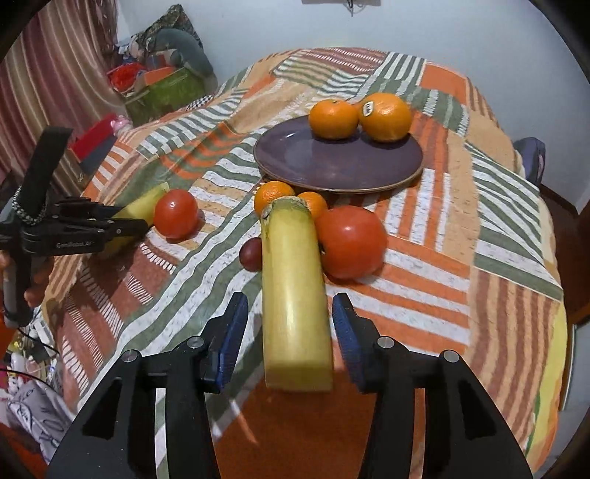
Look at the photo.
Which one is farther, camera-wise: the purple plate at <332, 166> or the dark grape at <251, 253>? purple plate
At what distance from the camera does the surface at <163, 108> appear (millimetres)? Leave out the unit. 903
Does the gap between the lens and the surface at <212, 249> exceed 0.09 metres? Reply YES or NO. YES
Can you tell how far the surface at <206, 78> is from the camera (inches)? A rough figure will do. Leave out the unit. 48
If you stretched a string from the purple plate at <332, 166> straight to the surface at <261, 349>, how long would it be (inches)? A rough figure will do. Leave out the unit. 7
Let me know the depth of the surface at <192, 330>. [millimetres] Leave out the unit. 140
